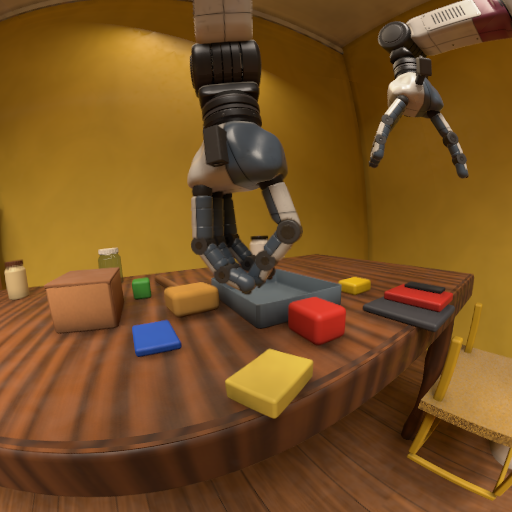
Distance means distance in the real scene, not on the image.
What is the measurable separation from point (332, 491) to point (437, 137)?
1968 millimetres

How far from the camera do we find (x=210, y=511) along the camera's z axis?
43.9 cm

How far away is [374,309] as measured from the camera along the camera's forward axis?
0.386 meters

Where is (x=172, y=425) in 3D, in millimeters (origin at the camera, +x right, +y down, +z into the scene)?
(-75, 152, 162)

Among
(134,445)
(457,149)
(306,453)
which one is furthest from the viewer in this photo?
(306,453)

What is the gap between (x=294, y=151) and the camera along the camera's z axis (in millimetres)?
1380

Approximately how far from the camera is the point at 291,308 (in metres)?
0.348

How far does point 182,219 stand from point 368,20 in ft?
7.323

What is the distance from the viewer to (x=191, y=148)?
109.1 centimetres

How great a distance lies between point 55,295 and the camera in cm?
31.0

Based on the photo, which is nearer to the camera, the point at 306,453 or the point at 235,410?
the point at 235,410

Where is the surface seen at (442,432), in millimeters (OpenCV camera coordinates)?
(846, 800, 597)

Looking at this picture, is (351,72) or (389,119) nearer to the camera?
(389,119)

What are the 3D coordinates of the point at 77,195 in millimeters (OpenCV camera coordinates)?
(-841, -285, 853)

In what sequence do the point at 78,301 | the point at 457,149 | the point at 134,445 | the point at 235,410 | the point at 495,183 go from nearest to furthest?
the point at 134,445 < the point at 235,410 < the point at 457,149 < the point at 78,301 < the point at 495,183

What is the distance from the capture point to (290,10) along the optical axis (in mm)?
1109

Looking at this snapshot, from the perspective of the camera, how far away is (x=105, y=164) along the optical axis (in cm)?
90.1

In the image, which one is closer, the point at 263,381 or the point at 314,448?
the point at 263,381

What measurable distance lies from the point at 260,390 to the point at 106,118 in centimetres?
129.6

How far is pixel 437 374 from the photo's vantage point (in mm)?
588

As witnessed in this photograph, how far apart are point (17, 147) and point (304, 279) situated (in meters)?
1.455

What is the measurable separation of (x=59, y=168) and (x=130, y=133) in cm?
40.0

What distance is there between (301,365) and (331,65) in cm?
228.0
